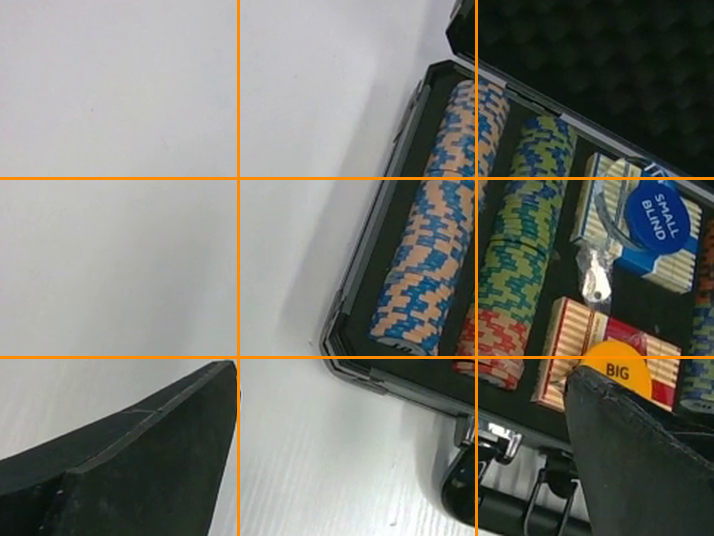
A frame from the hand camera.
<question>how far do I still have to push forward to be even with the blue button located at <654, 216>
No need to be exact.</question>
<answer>approximately 195mm</answer>
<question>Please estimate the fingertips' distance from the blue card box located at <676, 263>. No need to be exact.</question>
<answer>approximately 295mm</answer>
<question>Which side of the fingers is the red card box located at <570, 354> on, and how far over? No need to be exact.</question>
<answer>100mm right</answer>
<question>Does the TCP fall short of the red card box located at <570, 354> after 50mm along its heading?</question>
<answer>yes</answer>
